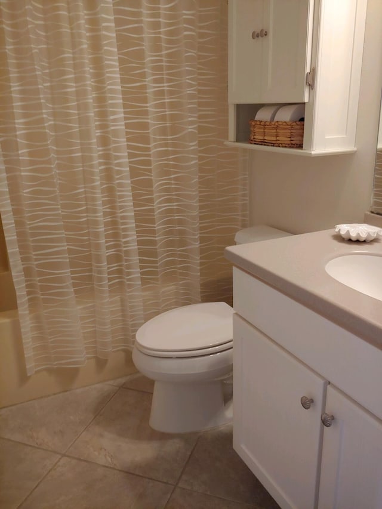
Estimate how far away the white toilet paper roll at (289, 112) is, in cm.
153.1
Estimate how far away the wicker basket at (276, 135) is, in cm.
157.8
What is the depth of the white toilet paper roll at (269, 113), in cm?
164.6
